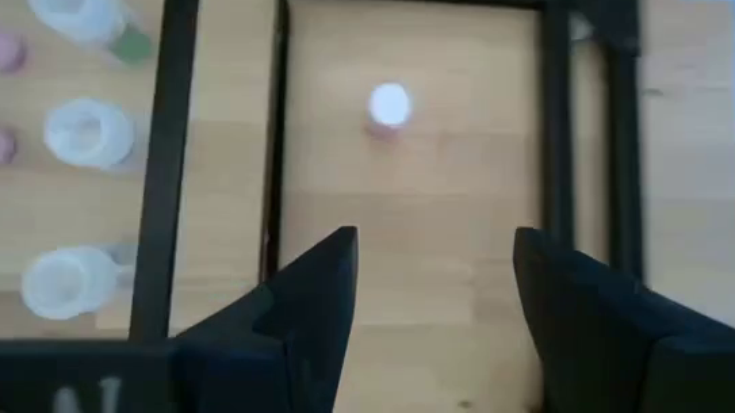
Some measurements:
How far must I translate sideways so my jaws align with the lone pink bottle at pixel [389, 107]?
2.0 centimeters left

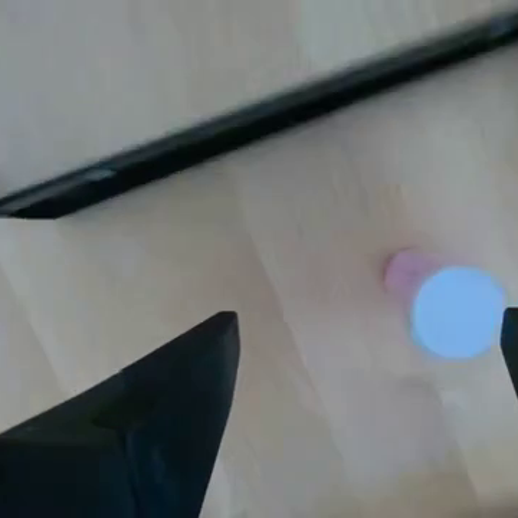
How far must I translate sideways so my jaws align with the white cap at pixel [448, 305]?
2.2 centimeters right

